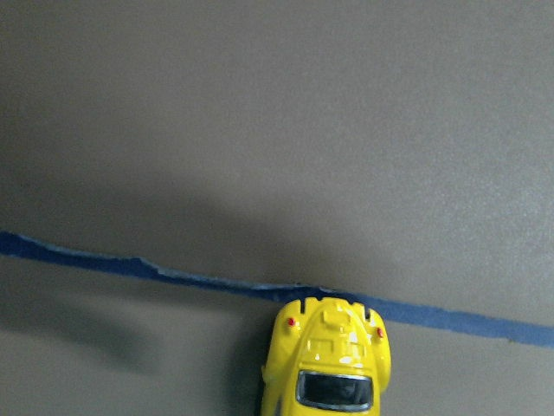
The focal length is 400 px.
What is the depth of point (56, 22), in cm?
12.9
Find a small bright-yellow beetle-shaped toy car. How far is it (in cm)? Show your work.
Pixel: (327, 366)
Endpoints: (268, 357), (389, 357)
Size in the image = 389 - 268 = 121 px
True size ~ 4.4 cm
Distance from the camera = focal length * true size / size in the image = 400 * 4.4 / 121 = 14.5 cm
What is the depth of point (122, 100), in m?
0.14
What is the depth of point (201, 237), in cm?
15.2
